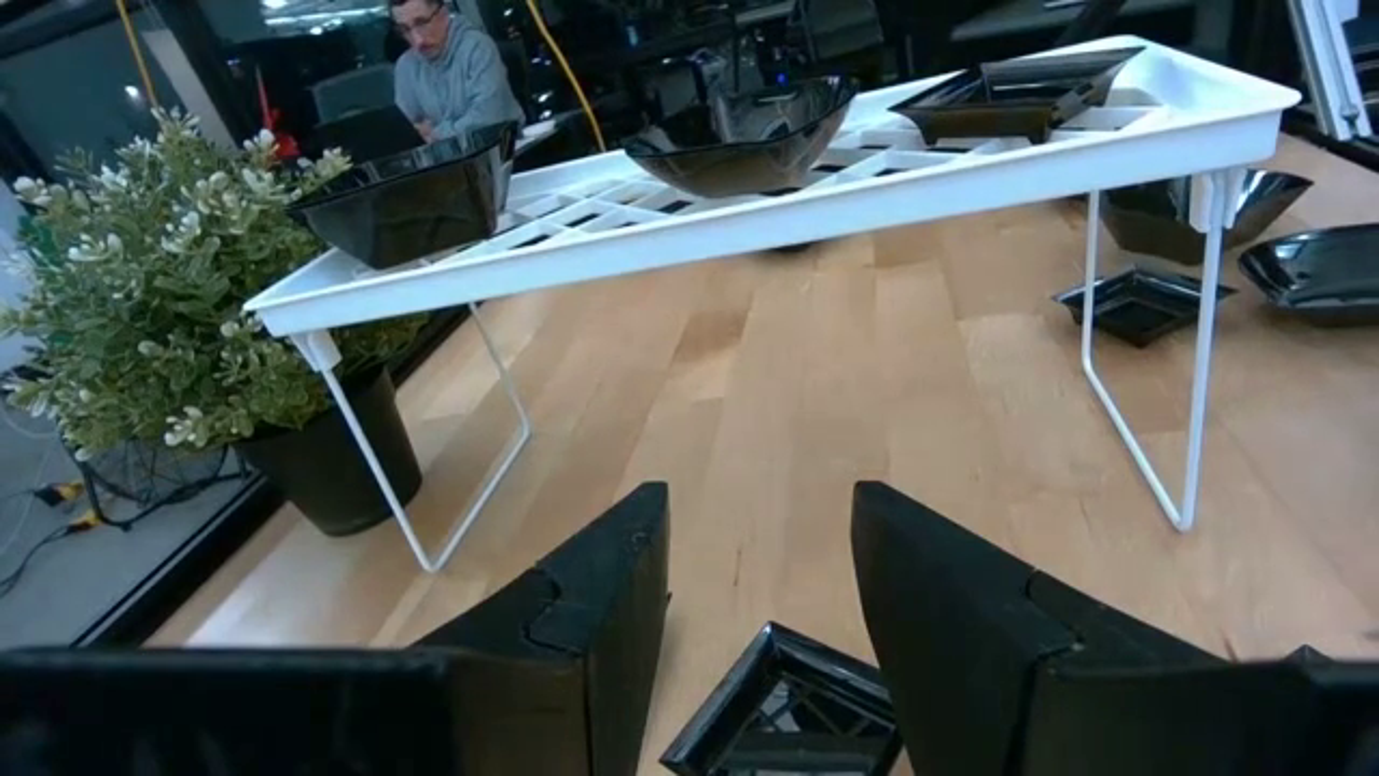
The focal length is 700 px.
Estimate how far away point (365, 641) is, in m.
0.316
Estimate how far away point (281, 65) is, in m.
3.521
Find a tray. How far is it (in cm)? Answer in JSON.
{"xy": [1315, 270], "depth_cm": 33.6}
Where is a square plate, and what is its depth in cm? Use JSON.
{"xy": [1147, 300], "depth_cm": 36.3}
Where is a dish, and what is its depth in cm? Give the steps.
Location: (735, 147)
Edge pixels: (639, 163), (840, 126)
Apparent span = √((840 − 639)² + (163 − 126)²) = 204 px
Actual span ≈ 7.0 cm
Depth = focal length × actual span / apparent span = 700 × 7.0 / 204 = 24.0 cm
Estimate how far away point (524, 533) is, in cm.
35.7
